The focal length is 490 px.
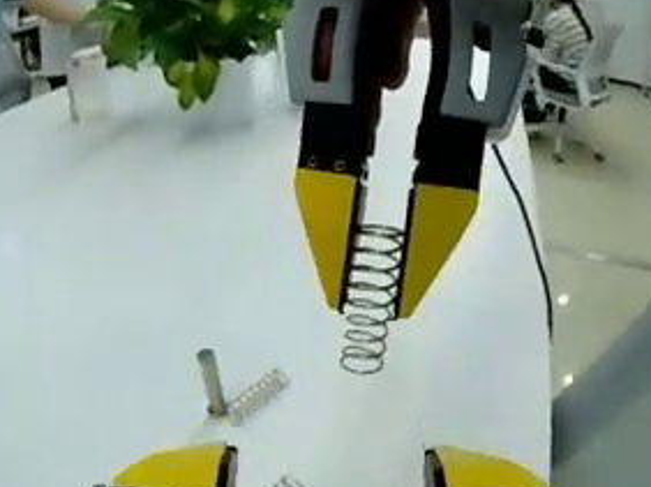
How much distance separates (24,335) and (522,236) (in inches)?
20.45

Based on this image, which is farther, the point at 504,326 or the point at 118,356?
the point at 504,326

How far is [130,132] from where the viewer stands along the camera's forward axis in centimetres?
80.9

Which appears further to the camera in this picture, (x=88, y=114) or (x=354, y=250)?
(x=88, y=114)

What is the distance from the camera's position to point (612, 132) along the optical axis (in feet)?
10.541

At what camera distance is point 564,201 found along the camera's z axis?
7.373 ft

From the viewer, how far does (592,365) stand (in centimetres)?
30.3

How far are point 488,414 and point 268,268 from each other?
0.246 meters

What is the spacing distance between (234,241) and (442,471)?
433 millimetres

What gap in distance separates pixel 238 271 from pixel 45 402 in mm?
221

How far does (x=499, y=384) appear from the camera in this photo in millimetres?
341

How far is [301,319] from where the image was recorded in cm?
40.6

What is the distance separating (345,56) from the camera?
147 mm

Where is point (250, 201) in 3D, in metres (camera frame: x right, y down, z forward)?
(-0.090, -0.050, 0.582)

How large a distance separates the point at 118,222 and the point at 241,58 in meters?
0.356

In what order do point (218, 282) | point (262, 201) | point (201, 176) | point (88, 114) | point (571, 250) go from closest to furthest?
1. point (218, 282)
2. point (262, 201)
3. point (201, 176)
4. point (88, 114)
5. point (571, 250)

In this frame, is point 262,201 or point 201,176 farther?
point 201,176

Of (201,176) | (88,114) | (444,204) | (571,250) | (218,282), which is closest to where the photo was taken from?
(444,204)

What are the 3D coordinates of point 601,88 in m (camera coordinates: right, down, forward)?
(1.667, -0.927, 2.513)

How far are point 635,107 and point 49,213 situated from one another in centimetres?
492.9

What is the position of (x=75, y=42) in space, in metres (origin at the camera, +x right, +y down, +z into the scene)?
(-0.802, -0.629, 1.314)

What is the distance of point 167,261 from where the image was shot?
18.75 inches

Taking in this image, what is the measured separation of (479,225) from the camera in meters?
0.538
